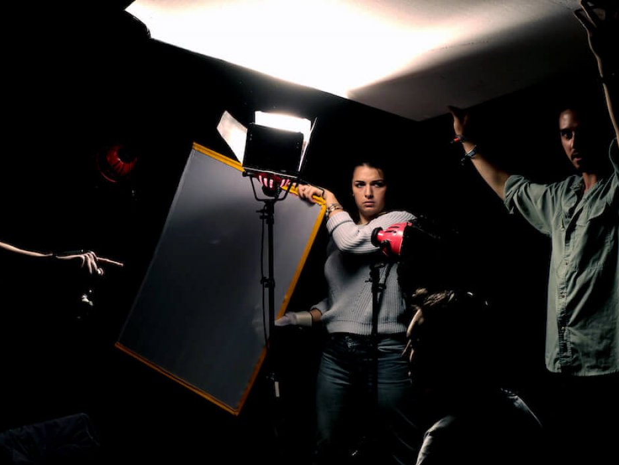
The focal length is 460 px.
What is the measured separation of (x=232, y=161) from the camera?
269 cm

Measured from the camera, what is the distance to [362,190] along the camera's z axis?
279 centimetres

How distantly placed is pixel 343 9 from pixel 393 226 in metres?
1.04

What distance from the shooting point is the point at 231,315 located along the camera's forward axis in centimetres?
268

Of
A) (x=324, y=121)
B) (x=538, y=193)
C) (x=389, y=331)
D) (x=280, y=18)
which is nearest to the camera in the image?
(x=280, y=18)

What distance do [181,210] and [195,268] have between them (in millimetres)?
346

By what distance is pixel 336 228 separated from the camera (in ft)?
8.44

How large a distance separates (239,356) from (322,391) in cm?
53

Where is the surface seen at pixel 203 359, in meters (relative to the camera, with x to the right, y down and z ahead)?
(-0.62, 0.75, 2.62)

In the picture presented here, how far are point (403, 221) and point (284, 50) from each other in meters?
1.17

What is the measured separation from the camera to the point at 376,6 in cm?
156

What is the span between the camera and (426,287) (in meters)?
1.97

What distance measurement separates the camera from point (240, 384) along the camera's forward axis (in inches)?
104

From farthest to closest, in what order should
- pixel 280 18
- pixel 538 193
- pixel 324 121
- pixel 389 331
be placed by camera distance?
pixel 324 121
pixel 389 331
pixel 538 193
pixel 280 18

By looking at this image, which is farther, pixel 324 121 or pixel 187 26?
pixel 324 121

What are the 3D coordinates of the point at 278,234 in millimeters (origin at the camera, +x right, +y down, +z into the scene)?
(-187, 14, 2734)

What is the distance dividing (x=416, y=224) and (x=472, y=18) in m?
0.81

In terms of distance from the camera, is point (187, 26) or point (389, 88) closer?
point (187, 26)

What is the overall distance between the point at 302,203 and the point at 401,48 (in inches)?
44.4

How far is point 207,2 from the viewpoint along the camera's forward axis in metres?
1.54

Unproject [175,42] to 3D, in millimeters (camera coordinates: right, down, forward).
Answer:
(-565, -804, 1868)

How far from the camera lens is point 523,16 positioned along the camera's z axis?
5.27 feet
